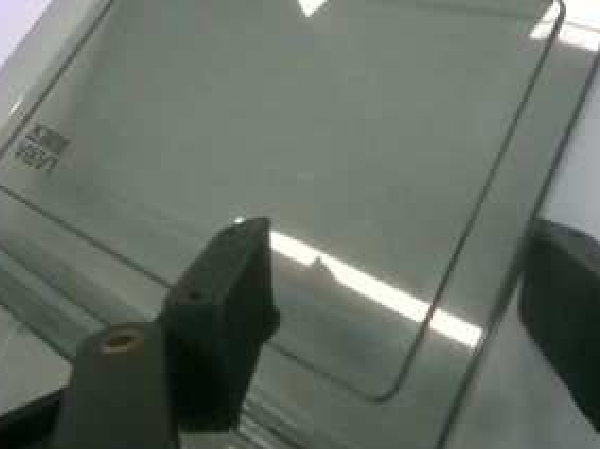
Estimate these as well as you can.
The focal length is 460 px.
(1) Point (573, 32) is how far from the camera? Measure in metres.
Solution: Somewhere near 0.109 m.
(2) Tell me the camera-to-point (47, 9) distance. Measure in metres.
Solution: Around 0.240 m.
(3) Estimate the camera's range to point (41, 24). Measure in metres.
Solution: Maybe 0.238 m.
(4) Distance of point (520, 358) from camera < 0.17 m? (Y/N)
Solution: Y
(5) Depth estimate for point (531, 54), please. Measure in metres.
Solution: 0.109 m from the camera.
